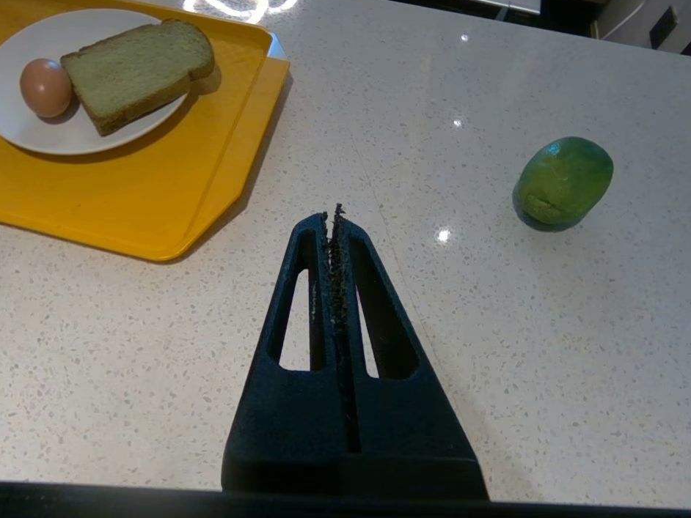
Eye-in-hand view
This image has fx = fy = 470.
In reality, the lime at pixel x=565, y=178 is 57 millimetres wide.
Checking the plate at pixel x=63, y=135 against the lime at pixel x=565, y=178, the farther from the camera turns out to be the plate.
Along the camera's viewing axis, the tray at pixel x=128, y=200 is 385 millimetres out.
